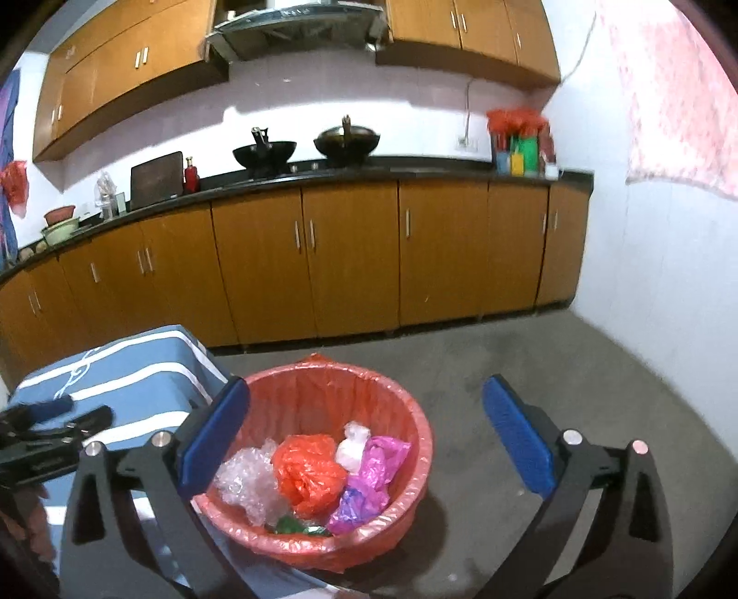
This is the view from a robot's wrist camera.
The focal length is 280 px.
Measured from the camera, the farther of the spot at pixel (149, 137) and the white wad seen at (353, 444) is the spot at pixel (149, 137).
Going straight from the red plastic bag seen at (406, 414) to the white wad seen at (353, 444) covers 0.09 m.
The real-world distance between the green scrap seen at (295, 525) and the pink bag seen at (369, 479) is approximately 0.13 m.
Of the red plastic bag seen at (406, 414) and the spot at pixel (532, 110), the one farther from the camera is the spot at pixel (532, 110).
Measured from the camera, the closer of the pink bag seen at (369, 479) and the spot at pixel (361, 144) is the pink bag seen at (369, 479).
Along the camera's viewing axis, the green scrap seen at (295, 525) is 0.27 m out.
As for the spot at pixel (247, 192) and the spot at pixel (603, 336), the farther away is the spot at pixel (603, 336).
